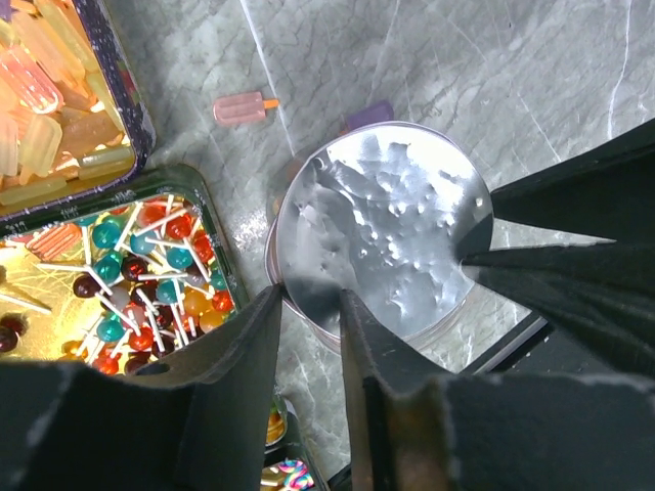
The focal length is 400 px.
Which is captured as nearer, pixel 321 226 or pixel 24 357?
pixel 321 226

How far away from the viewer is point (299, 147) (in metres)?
0.233

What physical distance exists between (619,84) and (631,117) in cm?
2.9

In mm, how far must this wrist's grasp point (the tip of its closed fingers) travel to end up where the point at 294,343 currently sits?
149

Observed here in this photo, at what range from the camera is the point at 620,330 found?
0.114 m

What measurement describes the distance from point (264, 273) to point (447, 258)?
0.137 metres

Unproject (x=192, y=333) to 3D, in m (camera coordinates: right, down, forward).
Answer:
(-0.082, 0.053, 0.245)

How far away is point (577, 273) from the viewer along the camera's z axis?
0.104m

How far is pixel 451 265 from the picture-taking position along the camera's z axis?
0.156 meters

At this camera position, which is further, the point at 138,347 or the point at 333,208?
the point at 138,347

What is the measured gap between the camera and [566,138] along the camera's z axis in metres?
0.276

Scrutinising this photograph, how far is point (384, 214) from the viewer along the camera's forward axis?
0.147 m

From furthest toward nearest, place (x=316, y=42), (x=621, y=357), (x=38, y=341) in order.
(x=38, y=341) > (x=316, y=42) > (x=621, y=357)

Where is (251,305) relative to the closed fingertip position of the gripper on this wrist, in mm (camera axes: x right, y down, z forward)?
(-16, -1, -30)

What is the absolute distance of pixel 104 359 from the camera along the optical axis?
0.241 m

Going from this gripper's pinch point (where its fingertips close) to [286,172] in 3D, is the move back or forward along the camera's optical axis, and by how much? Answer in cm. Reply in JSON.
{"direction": "forward", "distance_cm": 8.8}

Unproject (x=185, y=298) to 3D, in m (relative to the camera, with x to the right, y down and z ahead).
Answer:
(-0.083, 0.030, 0.236)

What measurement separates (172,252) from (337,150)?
127 millimetres

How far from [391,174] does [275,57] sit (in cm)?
11.2

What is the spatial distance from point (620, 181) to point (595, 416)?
0.401 feet

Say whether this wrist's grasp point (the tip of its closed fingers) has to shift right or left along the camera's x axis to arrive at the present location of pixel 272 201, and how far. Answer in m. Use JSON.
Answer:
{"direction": "left", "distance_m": 0.026}

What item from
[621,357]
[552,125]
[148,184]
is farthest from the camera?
[552,125]

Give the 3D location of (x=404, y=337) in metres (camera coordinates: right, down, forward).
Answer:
(0.032, 0.036, 0.161)

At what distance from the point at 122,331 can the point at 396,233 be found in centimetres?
17.9

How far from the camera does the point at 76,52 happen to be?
0.173m

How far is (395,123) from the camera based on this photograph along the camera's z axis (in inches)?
5.59

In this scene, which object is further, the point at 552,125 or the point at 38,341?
the point at 552,125
